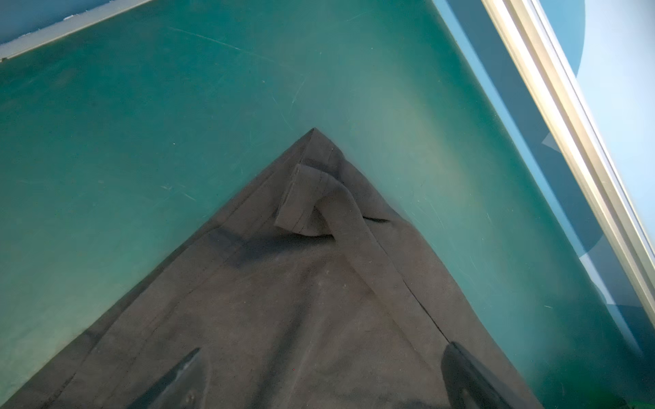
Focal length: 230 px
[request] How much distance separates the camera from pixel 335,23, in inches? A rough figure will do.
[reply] Close to 10 inches.
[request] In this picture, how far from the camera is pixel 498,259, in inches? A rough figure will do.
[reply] 13 inches from the camera.
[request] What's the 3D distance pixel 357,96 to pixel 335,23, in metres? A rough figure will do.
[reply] 0.08 metres
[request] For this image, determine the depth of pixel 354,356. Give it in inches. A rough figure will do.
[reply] It's 8 inches away.
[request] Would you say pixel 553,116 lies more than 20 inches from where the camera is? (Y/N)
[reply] N.
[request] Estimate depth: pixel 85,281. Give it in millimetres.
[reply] Approximately 148 millimetres.
